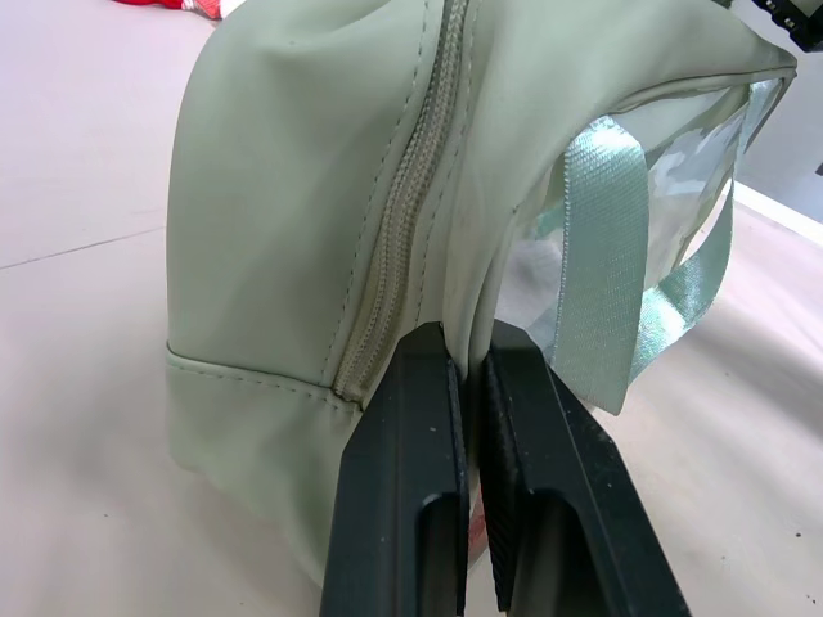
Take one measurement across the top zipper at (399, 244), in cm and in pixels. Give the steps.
Actual size ≈ 8.0 cm
Edges: (353, 401), (464, 25)
Size in pixels = √((464 - 353)² + (401 - 25)²) = 392 px
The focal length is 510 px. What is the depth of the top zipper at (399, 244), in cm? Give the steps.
Depth = focal length × actual size / size in pixels = 510 × 8.0 / 392 = 10.4 cm
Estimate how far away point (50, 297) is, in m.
0.202
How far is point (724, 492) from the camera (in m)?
0.228
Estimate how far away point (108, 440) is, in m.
0.164
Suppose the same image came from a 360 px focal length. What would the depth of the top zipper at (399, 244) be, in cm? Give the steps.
Depth = focal length × actual size / size in pixels = 360 × 8.0 / 392 = 7.3 cm
